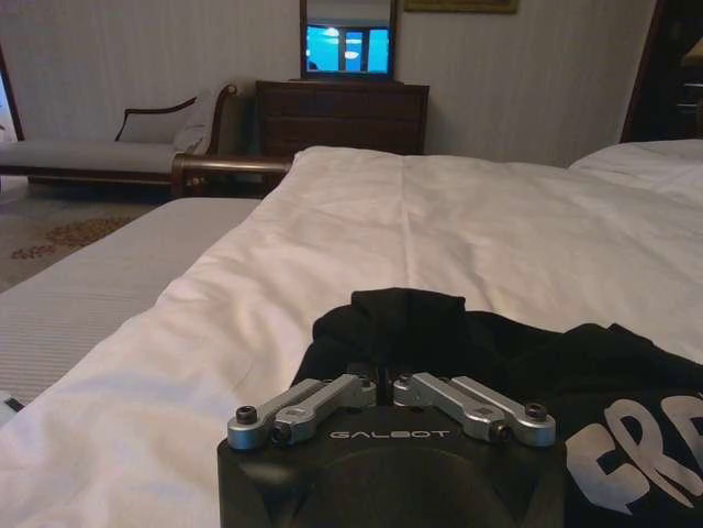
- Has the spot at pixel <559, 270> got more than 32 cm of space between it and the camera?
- yes
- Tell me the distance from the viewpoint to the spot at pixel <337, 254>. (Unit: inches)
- 22.1 in
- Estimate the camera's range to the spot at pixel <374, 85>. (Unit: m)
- 2.761 m
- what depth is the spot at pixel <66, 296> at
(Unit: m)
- 0.819 m
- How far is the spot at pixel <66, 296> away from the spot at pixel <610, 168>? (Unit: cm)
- 155.4 cm
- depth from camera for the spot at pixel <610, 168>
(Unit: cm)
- 140.8 cm
